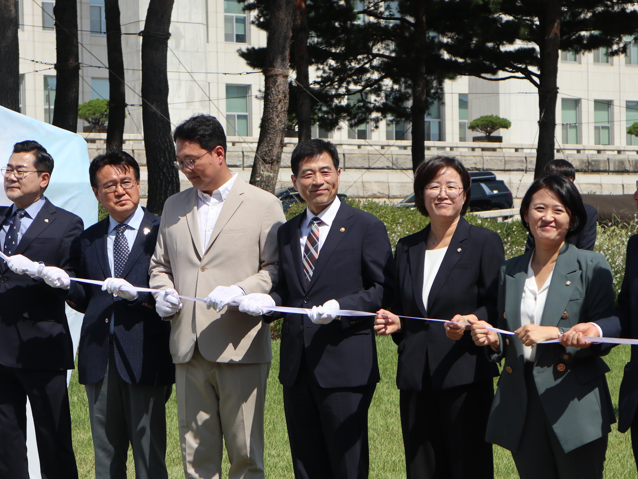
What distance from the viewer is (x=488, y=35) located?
15.9 meters

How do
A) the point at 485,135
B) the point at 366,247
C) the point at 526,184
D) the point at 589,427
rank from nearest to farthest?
the point at 589,427 → the point at 366,247 → the point at 526,184 → the point at 485,135

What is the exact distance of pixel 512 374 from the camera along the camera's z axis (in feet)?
10.7

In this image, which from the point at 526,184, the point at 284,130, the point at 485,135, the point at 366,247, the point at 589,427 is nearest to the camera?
the point at 589,427

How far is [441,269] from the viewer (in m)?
3.52

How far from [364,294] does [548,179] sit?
1042mm

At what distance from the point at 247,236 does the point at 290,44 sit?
1102 centimetres

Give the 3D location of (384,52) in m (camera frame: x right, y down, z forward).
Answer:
(1.86, -5.30, 20.46)

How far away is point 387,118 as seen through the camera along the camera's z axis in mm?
20586

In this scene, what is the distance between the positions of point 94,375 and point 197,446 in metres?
0.68

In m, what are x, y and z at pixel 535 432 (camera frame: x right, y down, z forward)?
(0.96, 0.85, 3.17)

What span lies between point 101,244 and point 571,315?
2.52 m

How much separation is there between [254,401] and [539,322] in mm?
1542

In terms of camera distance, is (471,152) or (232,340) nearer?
(232,340)

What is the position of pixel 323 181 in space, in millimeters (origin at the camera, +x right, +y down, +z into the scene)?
(26, -295, 3690)

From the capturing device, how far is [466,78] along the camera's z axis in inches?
1436

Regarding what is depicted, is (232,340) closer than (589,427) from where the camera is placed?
No

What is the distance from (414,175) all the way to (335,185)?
42cm

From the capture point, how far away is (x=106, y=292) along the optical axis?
404 cm

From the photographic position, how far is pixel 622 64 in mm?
37960

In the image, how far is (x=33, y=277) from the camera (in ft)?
13.1

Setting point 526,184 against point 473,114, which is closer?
point 526,184

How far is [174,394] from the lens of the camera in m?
6.99
